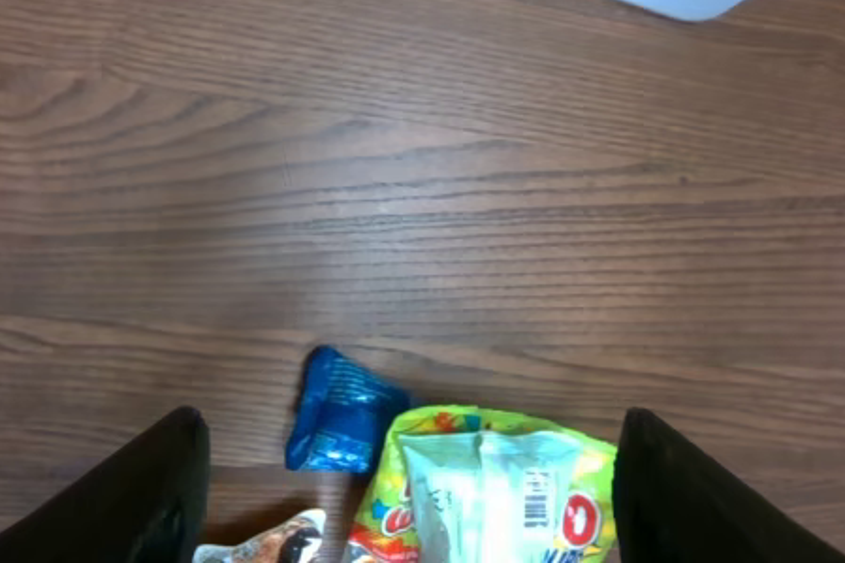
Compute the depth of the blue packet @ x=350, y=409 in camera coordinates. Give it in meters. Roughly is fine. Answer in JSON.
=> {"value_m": 0.31}
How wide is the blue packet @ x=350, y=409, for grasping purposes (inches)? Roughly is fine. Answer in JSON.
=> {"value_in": 2}
